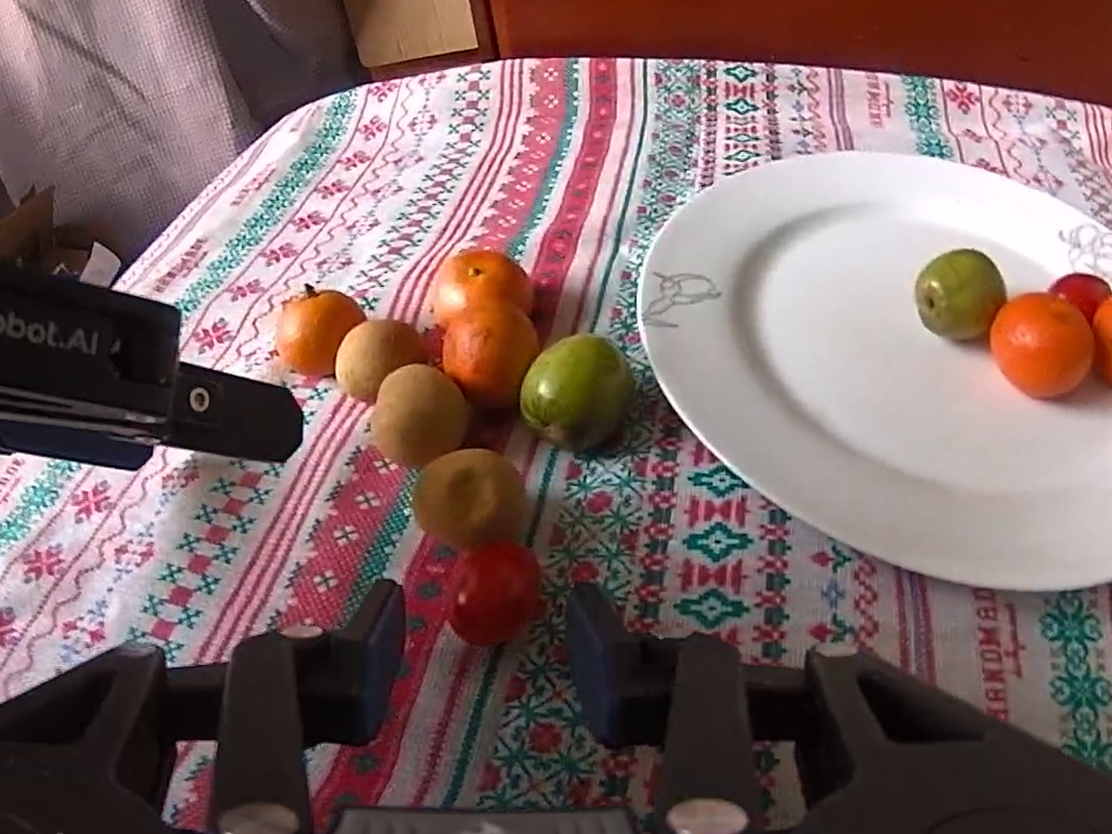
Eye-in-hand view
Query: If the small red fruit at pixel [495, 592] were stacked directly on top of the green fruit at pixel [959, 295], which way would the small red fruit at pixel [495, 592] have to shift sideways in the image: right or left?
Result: Right.
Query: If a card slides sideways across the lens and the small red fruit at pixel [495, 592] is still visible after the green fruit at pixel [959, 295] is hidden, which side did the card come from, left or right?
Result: Right.
